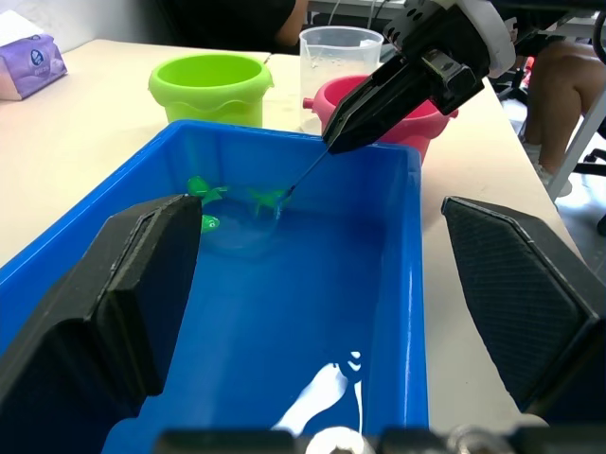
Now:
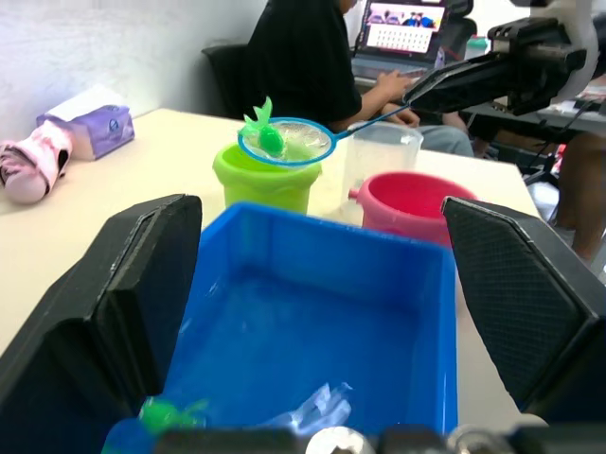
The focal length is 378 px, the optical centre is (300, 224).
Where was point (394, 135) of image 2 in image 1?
[352, 39]
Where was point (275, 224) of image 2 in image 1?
[222, 141]
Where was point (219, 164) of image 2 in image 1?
[154, 82]
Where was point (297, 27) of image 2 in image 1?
out of view
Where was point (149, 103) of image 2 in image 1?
[81, 34]
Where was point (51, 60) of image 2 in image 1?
out of view
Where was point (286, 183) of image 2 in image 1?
[233, 97]
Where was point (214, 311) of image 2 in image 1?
hidden
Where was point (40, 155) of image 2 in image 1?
out of view
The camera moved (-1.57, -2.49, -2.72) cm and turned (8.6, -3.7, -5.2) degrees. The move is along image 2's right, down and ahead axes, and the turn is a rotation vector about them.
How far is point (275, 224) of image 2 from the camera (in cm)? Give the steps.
Match in image 1: (222, 141)
Lens distortion: small
Without the rotation = (222, 141) rotated by (-8.6, 3.7, 5.2) degrees = (254, 194)
Parallax in y = 194 - 224 = -30 px
Pixels from centre = 194 - 224 = -30 px
Depth = (focal length * move down - pixels from centre * move ahead) / parallax = (378 * (-2.49) - (-30) * (-2.72)) / (-30) = (-941.22 - 81.6) / (-30) = -1022.82 / (-30) = 34.1 cm
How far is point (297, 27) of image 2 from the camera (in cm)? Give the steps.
Match in image 1: out of view, so can't triangulate
Depth by eye: about 98.4 cm
